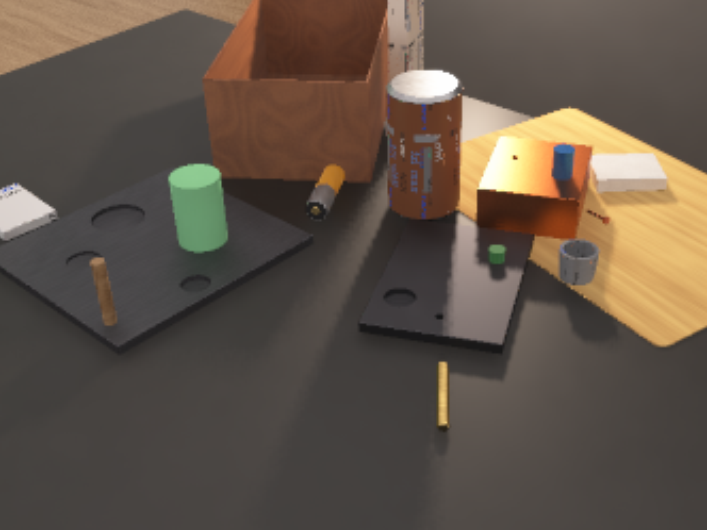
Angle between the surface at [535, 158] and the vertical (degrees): 90 deg
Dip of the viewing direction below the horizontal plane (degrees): 34 deg
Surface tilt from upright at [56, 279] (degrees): 89 deg
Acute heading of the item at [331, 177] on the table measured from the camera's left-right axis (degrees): 77 deg
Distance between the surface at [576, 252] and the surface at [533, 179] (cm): 8.8 centimeters
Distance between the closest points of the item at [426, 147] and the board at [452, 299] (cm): 0.8 centimeters
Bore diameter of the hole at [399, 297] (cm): 2.6 centimeters
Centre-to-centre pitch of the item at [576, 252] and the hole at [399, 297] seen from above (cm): 15.2 centimeters
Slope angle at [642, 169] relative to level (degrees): 2 deg
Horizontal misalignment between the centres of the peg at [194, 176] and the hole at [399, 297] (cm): 19.7 centimeters
